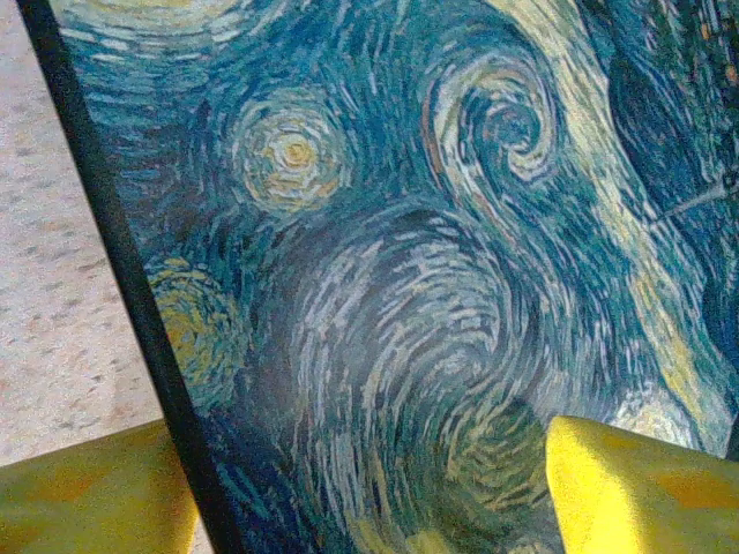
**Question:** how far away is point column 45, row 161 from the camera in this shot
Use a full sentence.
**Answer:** The distance from the camera to point column 45, row 161 is 13.5 cm.

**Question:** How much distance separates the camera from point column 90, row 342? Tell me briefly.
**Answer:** The scene depth at point column 90, row 342 is 13.7 cm.

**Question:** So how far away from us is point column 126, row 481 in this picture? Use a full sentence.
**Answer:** Point column 126, row 481 appears at a camera distance of 6.5 cm.

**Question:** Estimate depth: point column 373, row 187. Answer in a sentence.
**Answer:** The distance between the camera and point column 373, row 187 comes out to 10.3 cm.

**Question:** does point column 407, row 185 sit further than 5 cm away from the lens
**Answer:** Yes

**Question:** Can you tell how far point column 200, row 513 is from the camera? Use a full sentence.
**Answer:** From the lens, point column 200, row 513 is about 8.7 cm away.

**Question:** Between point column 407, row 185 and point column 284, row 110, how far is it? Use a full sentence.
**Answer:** The segment joining point column 284, row 110 and point column 407, row 185 has a length of 3.2 cm.

